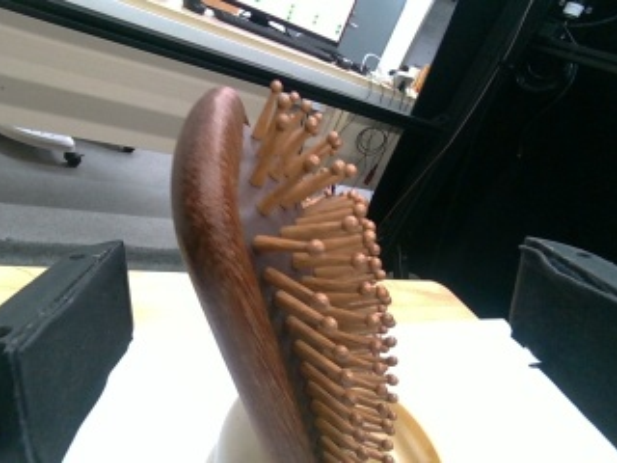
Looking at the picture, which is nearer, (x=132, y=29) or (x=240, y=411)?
(x=240, y=411)

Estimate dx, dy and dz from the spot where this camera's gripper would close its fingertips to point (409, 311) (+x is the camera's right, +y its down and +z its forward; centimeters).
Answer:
(11.5, 8.6, 38.2)

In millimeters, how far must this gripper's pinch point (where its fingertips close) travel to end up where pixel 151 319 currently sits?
241

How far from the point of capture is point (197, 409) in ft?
0.86

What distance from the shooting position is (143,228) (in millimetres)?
1460

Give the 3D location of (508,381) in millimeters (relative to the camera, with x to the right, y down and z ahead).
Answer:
(198, 149, 431)

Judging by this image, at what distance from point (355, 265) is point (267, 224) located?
0.02 m

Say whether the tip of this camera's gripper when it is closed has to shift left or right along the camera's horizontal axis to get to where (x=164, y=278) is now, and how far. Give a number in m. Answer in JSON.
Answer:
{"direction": "left", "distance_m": 0.128}

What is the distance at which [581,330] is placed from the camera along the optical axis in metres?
0.08

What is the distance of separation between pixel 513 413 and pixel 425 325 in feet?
0.37

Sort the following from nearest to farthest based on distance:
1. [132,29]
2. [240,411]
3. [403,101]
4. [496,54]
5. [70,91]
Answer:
[240,411]
[132,29]
[70,91]
[496,54]
[403,101]

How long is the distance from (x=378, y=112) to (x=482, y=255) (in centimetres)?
62.2

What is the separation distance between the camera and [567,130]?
4.069 ft

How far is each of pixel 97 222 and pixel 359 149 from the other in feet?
3.26

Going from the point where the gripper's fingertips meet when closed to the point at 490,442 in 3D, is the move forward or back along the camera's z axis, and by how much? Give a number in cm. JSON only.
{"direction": "forward", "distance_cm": 23.1}

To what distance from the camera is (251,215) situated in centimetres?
6.9

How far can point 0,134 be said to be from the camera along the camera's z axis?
58.11 inches

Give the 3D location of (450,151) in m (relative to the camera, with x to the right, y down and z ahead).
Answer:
(0.433, -0.246, 1.319)

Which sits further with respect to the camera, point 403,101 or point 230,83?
point 403,101

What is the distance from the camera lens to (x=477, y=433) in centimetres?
34.8

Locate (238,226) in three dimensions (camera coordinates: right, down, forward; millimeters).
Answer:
(-11, -1, 65)

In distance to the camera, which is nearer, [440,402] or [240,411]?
[240,411]

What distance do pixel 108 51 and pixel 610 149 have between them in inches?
52.97

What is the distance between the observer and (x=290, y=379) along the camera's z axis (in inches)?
3.32

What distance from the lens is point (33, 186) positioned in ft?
4.61

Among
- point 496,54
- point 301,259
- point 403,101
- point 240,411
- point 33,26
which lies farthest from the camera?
point 403,101

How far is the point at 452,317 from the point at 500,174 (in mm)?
1037
